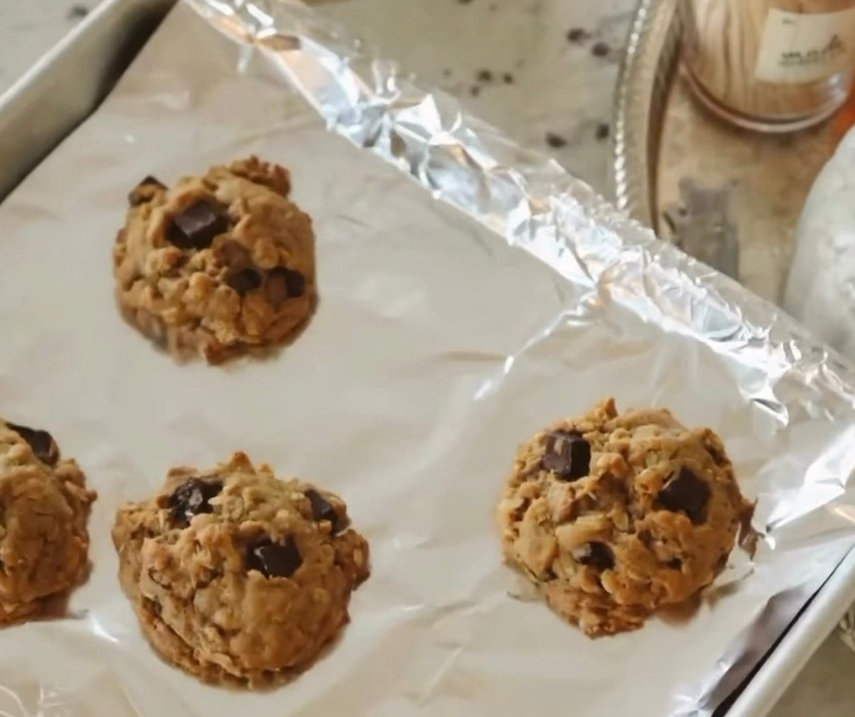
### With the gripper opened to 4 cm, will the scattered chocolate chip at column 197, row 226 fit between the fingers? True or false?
true

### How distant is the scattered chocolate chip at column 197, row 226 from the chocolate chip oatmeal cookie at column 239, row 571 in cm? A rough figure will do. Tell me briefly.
Just about 10 cm.

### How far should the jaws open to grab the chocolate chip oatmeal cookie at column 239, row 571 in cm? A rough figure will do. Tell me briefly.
Approximately 6 cm.

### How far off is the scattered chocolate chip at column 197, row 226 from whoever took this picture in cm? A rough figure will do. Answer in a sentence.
Its depth is about 52 cm.

